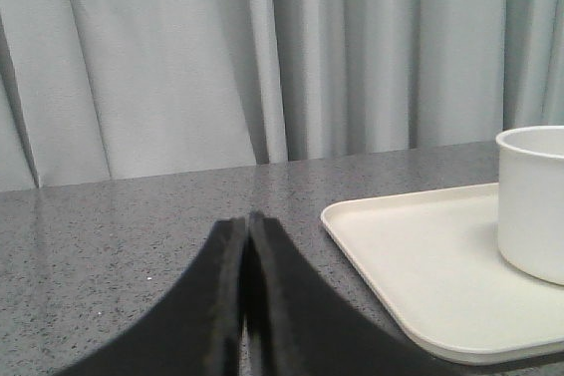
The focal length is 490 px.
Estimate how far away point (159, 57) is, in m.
0.608
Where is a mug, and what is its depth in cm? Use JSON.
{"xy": [534, 199], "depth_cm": 30.7}
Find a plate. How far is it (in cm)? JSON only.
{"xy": [424, 259], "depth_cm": 36.1}
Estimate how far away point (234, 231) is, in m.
0.106
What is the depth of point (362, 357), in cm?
6.1
